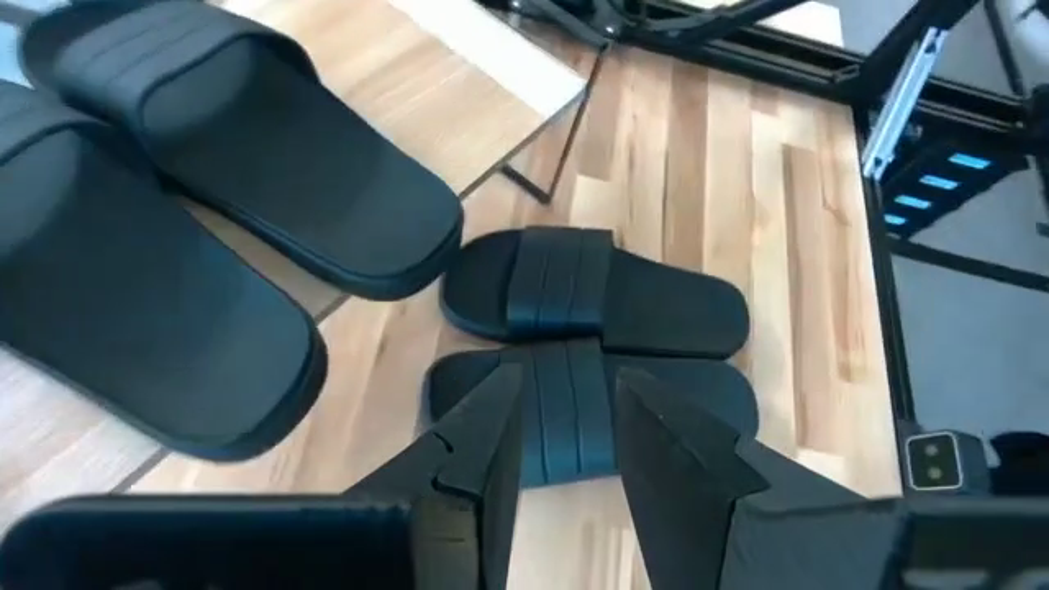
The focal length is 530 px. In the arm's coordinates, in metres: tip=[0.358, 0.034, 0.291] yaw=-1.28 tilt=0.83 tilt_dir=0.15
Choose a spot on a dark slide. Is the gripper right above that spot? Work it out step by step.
Dark slide: pixel (544, 284)
Where the gripper would land: (480, 518)
Gap right in the picture ≈ 0.040 m
Gap up in the picture ≈ 0.164 m
Picture right, in the arm's axes = (cos(yaw), sin(yaw)) = (cos(-1.28), sin(-1.28)) = (0.287, -0.958)
Picture up, in the arm's axes = (-sin(yaw), cos(yaw)) = (0.958, 0.287)
Move = gap right * picture right + gap up * picture up = 0.040 * (0.287, -0.958) + 0.164 * (0.958, 0.287) = (0.169, 0.009) m
Goal = tip + move = (0.358, 0.034) + (0.169, 0.009) = (0.527, 0.043) m
Distance to move = sqrt(0.169^2 + 0.009^2) = 0.169 m
Lined up (within 0.02 m)? 0.169 >= 0.02, so no
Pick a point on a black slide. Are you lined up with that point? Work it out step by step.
Black slide: pixel (172, 68)
Where the gripper would land: (480, 518)
Gap right in the picture ≈ -0.159 m
Gap up in the picture ≈ 0.167 m
Picture right, in the arm's axes = (cos(yaw), sin(yaw)) = (cos(-1.28), sin(-1.28)) = (0.287, -0.958)
Picture up, in the arm's axes = (-sin(yaw), cos(yaw)) = (0.958, 0.287)
Move = gap right * picture right + gap up * picture up = -0.159 * (0.287, -0.958) + 0.167 * (0.958, 0.287) = (0.114, 0.200) m
Goal = tip + move = (0.358, 0.034) + (0.114, 0.200) = (0.472, 0.234) m
Distance to move = sqrt(0.114^2 + 0.200^2) = 0.230 m
Lined up (within 0.02 m)? 0.230 >= 0.02, so no
